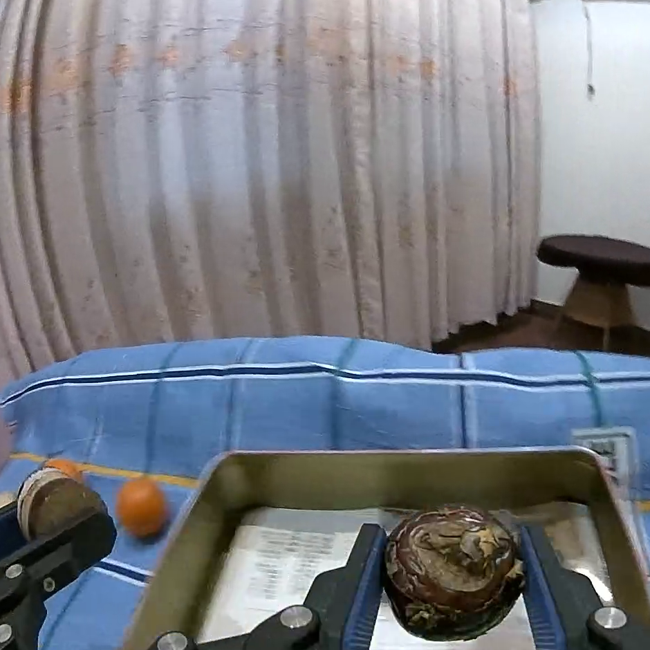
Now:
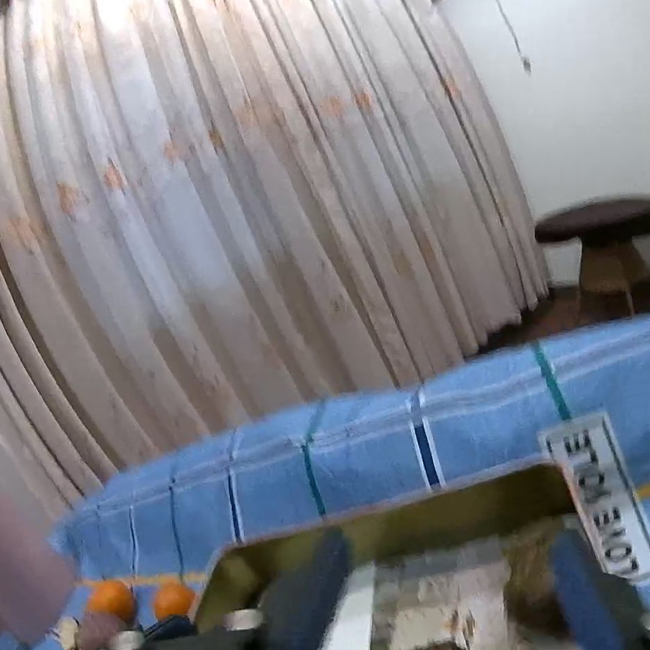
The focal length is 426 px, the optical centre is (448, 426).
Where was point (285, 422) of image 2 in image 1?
[311, 346]
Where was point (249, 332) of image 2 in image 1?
[242, 253]
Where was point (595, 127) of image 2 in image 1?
[630, 171]
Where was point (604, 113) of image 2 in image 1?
[643, 162]
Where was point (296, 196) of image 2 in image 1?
[334, 136]
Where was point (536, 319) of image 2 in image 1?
[509, 327]
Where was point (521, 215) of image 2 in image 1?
[530, 228]
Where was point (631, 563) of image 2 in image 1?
hidden
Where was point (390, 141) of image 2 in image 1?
[437, 116]
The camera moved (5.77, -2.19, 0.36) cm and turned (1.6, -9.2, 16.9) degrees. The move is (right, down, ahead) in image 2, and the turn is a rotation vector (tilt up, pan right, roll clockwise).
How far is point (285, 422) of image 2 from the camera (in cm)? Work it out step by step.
In image 1: (311, 346)
Lens distortion: too large to triangulate
Estimated depth ≈ 29.0 cm
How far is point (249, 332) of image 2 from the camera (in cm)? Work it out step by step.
In image 1: (242, 253)
Lens distortion: too large to triangulate
Estimated depth ≈ 112.6 cm
